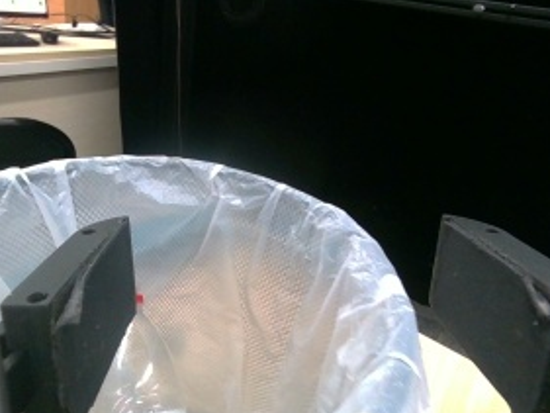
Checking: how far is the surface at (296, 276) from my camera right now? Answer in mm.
286 mm.

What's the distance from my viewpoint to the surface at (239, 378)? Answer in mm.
350 mm.

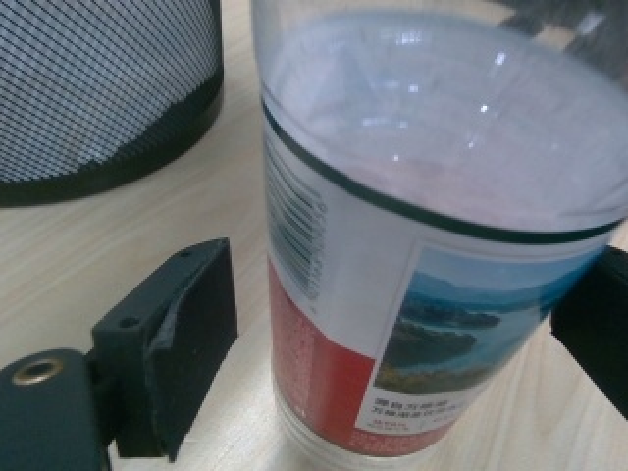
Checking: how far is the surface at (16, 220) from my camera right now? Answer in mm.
209 mm.

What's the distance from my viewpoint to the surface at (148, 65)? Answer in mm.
204 mm.

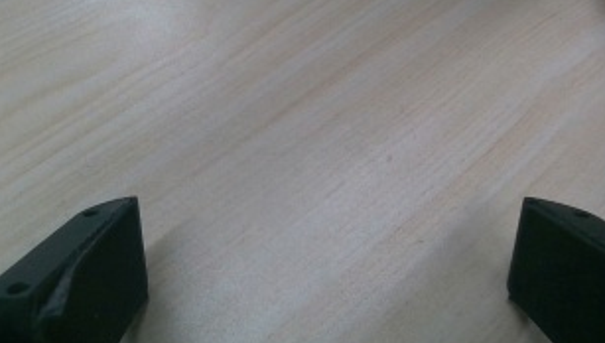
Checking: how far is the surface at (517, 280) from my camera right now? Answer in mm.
93 mm.

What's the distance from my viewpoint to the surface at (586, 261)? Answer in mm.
71 mm.

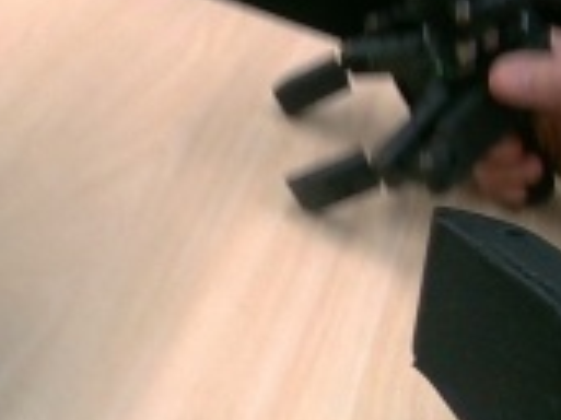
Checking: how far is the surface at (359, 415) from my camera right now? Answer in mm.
288 mm.

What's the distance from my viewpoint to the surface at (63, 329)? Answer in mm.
272 mm.

